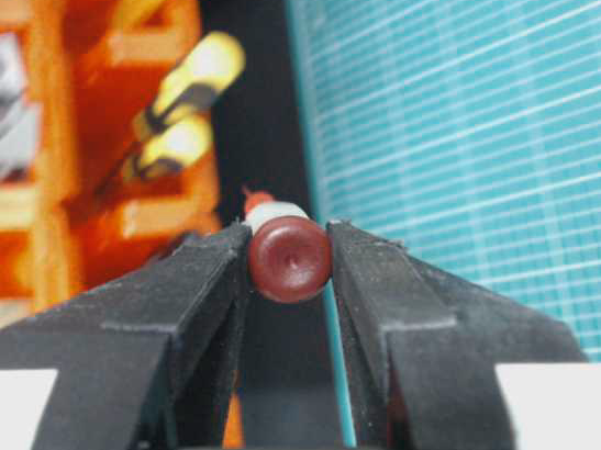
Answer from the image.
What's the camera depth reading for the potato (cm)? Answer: I don't see any potato in this image.
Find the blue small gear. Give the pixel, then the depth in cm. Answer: This photo doesn't show any blue small gear.
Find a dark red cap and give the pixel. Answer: (289, 259)
